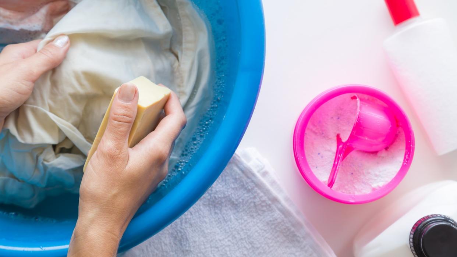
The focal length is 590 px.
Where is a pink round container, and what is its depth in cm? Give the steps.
Position in the image: (301, 148)
Opposite edges: (295, 158), (412, 129)
Size in the image = sqrt((412 - 295)^2 + (158 - 129)^2) = 121 px
True size ≈ 12.1 cm
Distance = focal length * true size / size in the image = 590 * 12.1 / 121 = 59.0 cm
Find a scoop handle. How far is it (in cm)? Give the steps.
Position in the image: (338, 159)
Opposite edges: (329, 187), (344, 142)
Size in the image = sqrt((344 - 329)^2 + (187 - 142)^2) = 47 px
True size ≈ 4.9 cm
Distance = focal length * true size / size in the image = 590 * 4.9 / 47 = 61.5 cm
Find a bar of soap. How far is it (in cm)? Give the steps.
Position in the image: (143, 113)
Opposite edges: (83, 170), (166, 88)
Size in the image = sqrt((166 - 83)^2 + (170 - 88)^2) = 117 px
True size ≈ 10.3 cm
Distance = focal length * true size / size in the image = 590 * 10.3 / 117 = 51.9 cm
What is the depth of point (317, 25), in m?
0.624
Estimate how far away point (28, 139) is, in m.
0.556
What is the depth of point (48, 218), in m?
0.618
